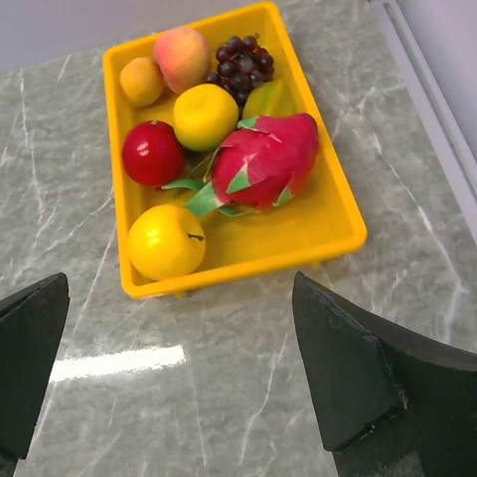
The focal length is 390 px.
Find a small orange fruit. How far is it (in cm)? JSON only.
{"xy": [141, 79], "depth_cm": 51.8}
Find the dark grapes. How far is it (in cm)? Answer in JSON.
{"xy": [241, 62], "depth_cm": 48.1}
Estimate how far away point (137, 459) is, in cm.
38.8
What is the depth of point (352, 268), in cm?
42.0
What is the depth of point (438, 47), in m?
0.519
